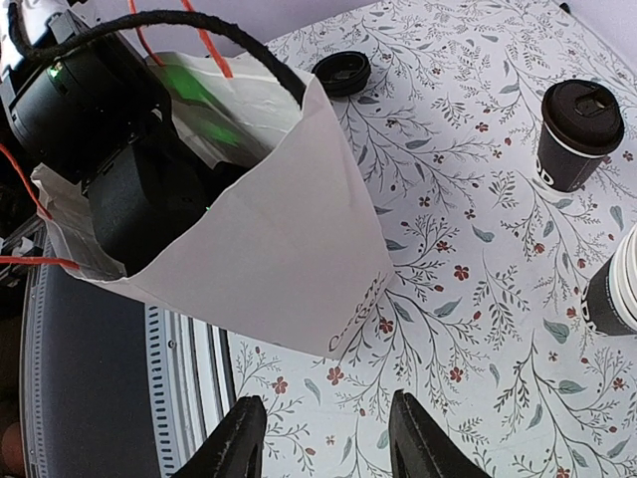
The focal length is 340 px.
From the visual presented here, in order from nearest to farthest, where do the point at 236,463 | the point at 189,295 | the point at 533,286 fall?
the point at 236,463 < the point at 189,295 < the point at 533,286

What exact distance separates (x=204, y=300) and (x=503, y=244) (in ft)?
1.02

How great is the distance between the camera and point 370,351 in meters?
0.33

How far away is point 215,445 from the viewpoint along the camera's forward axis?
6.6 cm

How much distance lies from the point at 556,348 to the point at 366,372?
7.78 inches

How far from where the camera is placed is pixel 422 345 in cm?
31.6

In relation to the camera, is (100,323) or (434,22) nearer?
(100,323)

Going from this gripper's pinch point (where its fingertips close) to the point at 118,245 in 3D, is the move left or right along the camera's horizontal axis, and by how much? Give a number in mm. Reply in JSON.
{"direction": "left", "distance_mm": 92}

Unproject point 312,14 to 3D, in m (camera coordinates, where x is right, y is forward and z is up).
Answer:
(-0.016, 0.618, 0.474)

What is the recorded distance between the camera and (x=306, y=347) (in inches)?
9.65

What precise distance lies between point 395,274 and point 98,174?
0.957 ft

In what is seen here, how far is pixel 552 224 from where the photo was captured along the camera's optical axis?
31.5 cm

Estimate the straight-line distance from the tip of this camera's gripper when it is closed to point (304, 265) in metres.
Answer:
0.09

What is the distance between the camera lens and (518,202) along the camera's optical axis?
1.110 feet

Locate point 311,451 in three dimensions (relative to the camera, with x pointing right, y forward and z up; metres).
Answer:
(-0.009, 0.304, -0.222)

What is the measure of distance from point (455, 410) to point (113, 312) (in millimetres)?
492

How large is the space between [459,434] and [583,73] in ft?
1.73

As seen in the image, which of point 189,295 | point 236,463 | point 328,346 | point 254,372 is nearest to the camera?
point 236,463

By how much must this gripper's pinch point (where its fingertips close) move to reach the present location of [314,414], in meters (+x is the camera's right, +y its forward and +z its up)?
(-0.007, 0.227, -0.132)

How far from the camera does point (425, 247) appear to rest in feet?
1.17

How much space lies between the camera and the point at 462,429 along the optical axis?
0.27 meters

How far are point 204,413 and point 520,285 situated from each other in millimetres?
383

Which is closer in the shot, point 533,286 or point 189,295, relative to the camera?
point 189,295

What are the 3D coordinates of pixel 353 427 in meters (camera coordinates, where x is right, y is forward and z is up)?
(0.034, 0.303, -0.191)

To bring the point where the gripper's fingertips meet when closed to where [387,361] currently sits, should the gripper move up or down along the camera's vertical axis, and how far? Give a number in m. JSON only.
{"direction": "down", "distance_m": 0.073}

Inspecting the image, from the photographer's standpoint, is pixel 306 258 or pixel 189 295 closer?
pixel 189 295

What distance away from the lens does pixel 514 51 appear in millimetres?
423
